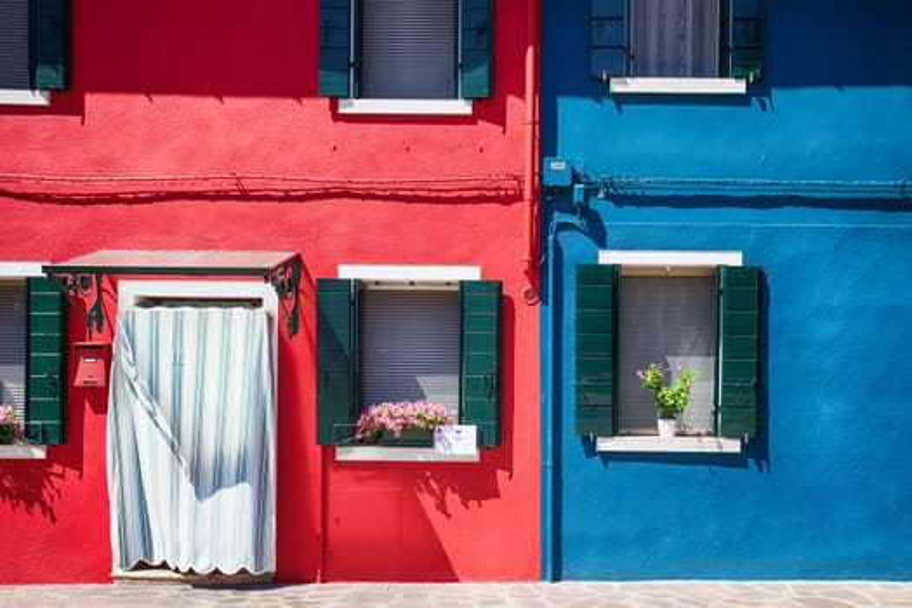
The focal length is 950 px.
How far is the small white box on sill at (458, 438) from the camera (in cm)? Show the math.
Edges: (433, 440), (477, 440)
Actual span ~ 36.2 cm
Span in pixels = 477 - 433 = 44 px
Depth = focal length * actual span / span in pixels = 950 * 36.2 / 44 = 781.6 cm
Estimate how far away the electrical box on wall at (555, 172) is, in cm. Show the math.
Edges: (541, 173), (573, 173)
Actual span ~ 27.0 cm
Span in pixels = 573 - 541 = 32 px
Depth = focal length * actual span / span in pixels = 950 * 27.0 / 32 = 801.6 cm
